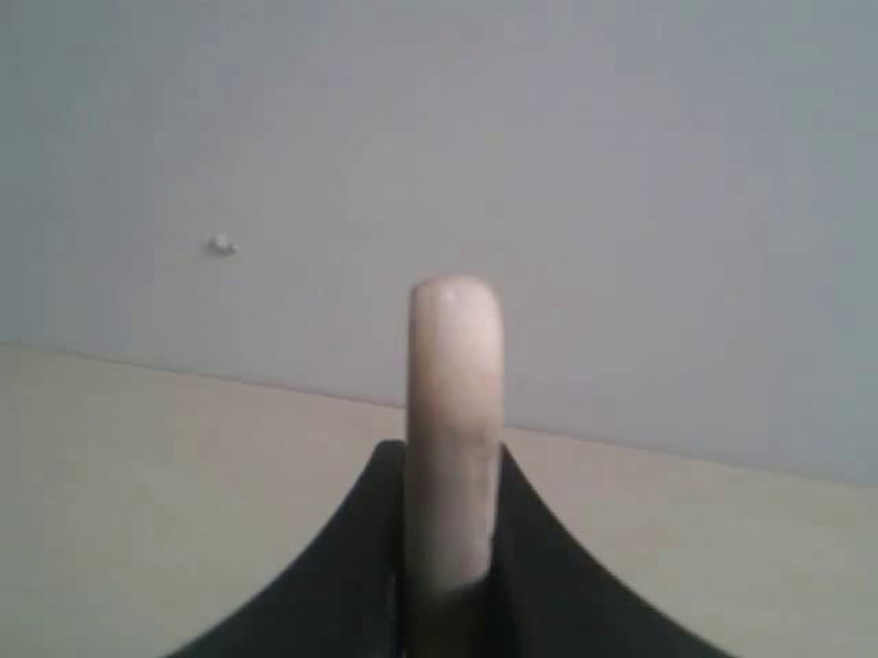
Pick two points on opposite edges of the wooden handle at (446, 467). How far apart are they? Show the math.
Actual span ≈ 1.2 cm
Edges: (406, 466), (498, 469)
Span in the image = √((498 - 406)² + (469 - 466)²) = 92 px
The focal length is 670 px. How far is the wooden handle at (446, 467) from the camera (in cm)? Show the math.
Depth = focal length × actual span / span in the image = 670 × 1.2 / 92 = 8.7 cm
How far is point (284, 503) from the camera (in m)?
0.437
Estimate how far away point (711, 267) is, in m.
0.402
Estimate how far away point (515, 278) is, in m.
0.446
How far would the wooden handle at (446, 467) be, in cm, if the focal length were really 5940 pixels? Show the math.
Depth = focal length × actual span / span in the image = 5940 × 1.2 / 92 = 77.5 cm
